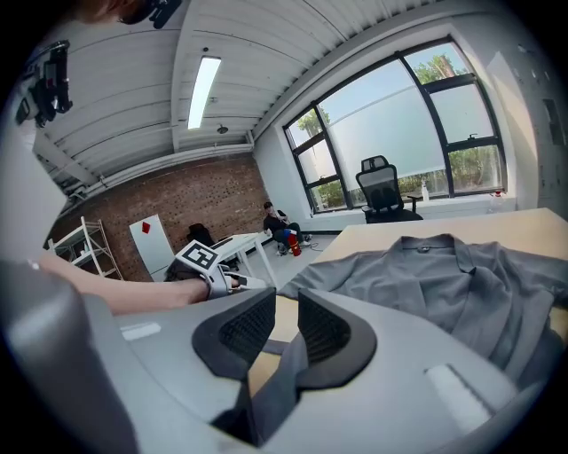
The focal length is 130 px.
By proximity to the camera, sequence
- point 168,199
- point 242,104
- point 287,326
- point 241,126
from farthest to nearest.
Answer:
1. point 241,126
2. point 168,199
3. point 242,104
4. point 287,326

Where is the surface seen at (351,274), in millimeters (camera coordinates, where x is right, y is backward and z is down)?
(163, -319, 133)

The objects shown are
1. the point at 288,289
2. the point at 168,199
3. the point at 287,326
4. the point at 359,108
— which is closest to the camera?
the point at 287,326

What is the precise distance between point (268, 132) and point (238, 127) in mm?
681

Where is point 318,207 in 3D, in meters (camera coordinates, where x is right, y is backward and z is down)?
(0.662, -2.940, -0.355)

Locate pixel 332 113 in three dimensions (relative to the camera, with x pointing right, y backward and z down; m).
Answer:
(0.755, -1.857, -1.918)

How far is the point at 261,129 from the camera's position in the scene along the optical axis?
259.6 cm

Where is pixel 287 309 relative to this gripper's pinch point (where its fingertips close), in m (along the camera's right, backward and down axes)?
(0.005, -0.184, 0.153)

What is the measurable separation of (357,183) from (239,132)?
2797 mm

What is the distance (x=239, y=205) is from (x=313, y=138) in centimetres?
218.1

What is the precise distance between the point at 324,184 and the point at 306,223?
0.894 metres

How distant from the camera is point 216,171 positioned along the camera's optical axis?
272.8cm

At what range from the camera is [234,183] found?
2.990m

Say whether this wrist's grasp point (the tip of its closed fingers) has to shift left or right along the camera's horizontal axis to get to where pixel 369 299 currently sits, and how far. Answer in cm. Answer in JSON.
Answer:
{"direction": "right", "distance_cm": 16.4}

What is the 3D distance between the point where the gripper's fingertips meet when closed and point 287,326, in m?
0.213

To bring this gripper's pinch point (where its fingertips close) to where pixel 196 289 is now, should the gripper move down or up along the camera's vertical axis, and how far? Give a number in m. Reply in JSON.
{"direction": "down", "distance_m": 0.044}

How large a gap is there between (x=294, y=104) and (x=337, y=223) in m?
2.339

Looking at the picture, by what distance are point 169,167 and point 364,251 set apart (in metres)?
3.413

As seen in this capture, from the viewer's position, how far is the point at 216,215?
271.3 cm

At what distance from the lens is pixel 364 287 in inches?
9.79

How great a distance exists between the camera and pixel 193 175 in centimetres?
241.2

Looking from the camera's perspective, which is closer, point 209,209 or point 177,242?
point 177,242

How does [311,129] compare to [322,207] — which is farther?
[322,207]

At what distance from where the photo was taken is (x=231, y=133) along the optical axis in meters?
2.571

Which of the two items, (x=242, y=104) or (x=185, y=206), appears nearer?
(x=242, y=104)

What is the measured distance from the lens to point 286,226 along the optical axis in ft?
8.189

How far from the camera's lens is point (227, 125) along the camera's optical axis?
2.231m
